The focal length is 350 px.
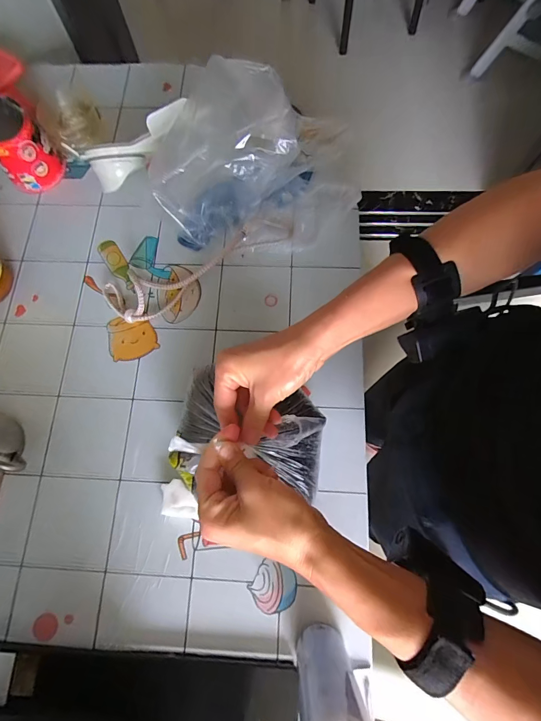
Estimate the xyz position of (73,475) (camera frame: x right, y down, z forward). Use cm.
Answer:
(-24.2, 14.2, 43.7)

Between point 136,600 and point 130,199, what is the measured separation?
54.5 cm

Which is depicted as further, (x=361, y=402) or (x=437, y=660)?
(x=361, y=402)

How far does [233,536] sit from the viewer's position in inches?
9.98

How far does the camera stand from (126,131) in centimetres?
63.2

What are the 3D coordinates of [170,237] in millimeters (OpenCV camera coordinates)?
(-148, -182, 523)

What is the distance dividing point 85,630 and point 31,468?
192 millimetres

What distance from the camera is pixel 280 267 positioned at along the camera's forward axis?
50.9 centimetres

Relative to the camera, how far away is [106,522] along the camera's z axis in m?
0.42

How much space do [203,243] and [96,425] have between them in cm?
28.5

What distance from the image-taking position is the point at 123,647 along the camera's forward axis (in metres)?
0.38

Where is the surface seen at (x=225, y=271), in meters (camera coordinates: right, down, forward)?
(-0.064, -0.127, 0.505)

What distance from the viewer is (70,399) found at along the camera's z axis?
1.530 feet

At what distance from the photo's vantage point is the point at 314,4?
189.5 cm

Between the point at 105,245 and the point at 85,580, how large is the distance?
0.44m

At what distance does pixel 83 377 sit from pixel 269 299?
0.27m

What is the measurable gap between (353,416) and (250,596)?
0.24 meters

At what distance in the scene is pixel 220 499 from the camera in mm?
268

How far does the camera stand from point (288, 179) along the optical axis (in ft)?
1.66

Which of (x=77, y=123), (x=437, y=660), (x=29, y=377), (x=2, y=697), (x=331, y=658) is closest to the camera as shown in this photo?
(x=437, y=660)

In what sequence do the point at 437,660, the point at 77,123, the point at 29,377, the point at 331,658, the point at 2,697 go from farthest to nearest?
the point at 77,123, the point at 29,377, the point at 2,697, the point at 331,658, the point at 437,660

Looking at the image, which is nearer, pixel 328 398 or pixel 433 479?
pixel 433 479
